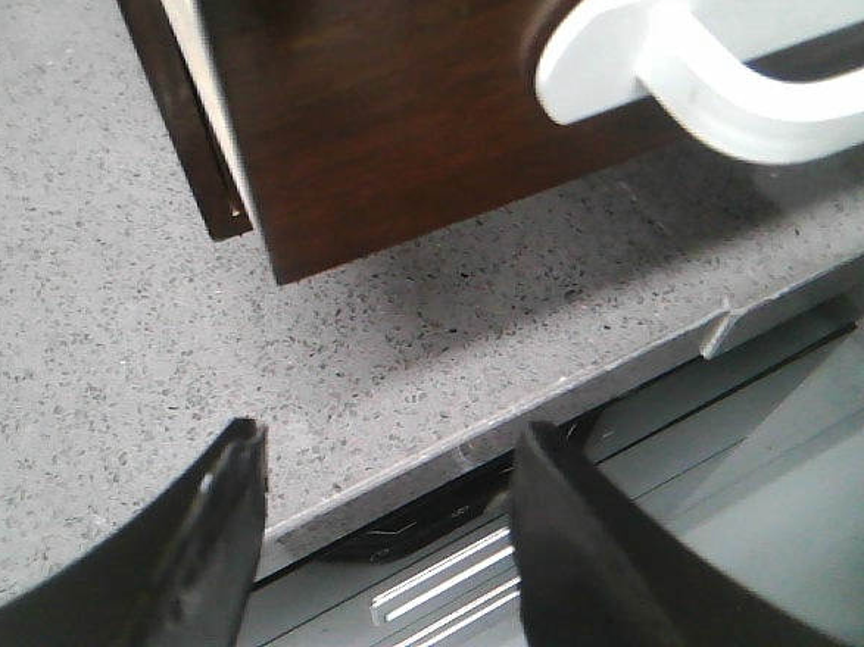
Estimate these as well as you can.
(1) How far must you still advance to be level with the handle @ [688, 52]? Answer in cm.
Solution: 3.5
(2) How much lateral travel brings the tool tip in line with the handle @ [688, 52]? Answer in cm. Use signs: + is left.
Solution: -5.3
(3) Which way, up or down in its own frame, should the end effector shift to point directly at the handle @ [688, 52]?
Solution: up
